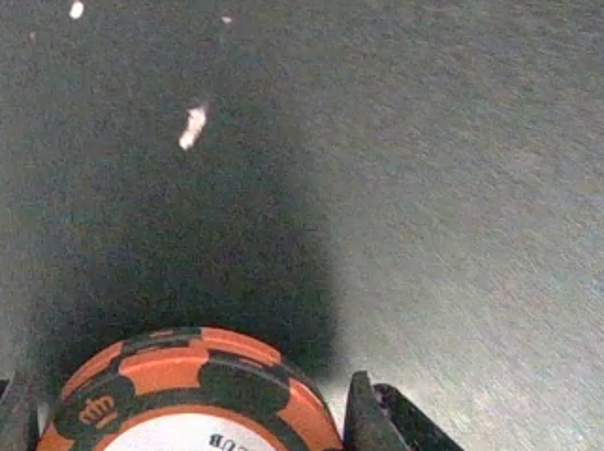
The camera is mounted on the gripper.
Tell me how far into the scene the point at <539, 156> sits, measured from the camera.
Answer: 102 mm
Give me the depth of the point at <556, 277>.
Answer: 108 mm
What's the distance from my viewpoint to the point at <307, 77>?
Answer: 94 mm
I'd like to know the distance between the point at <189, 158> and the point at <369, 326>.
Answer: 35 mm
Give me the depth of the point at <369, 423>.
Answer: 87 mm
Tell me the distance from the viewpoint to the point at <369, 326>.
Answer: 106 mm
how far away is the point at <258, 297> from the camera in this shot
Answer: 102 mm
